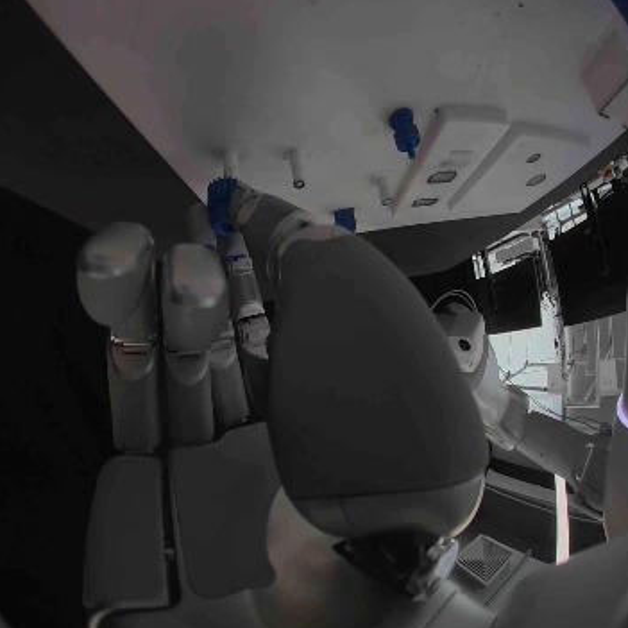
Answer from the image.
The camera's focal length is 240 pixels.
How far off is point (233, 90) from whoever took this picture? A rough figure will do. 8 cm
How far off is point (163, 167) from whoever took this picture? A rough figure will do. 12 cm
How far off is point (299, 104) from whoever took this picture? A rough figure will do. 10 cm
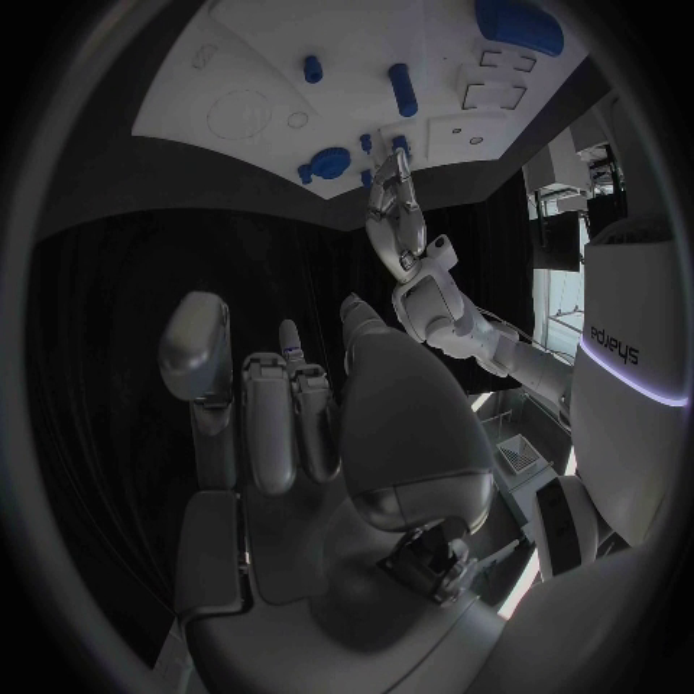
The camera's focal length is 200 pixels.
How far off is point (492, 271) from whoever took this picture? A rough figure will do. 118 cm
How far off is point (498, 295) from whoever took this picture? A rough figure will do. 120 cm
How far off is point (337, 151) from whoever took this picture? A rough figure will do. 22 cm
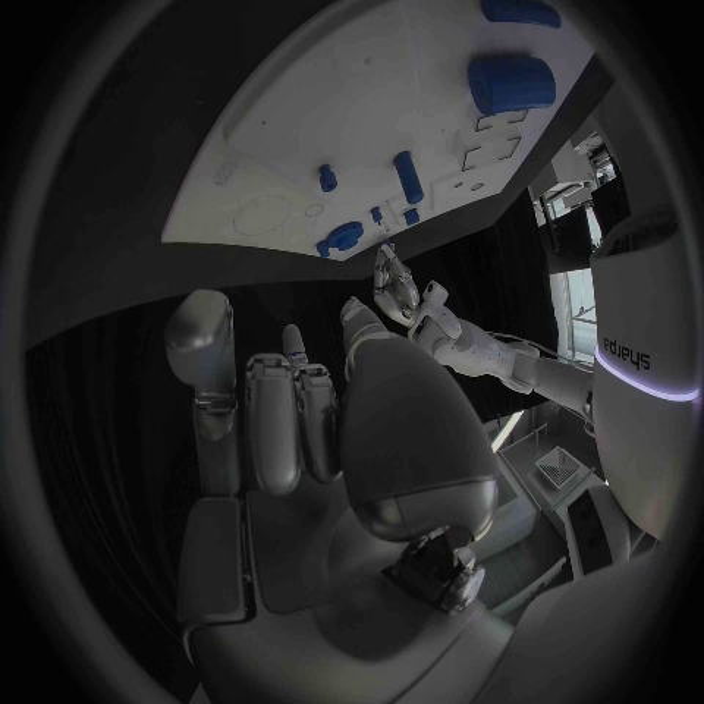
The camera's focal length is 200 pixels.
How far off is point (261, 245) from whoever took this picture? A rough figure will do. 24 cm
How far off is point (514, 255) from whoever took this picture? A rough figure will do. 109 cm
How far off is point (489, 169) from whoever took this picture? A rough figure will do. 19 cm
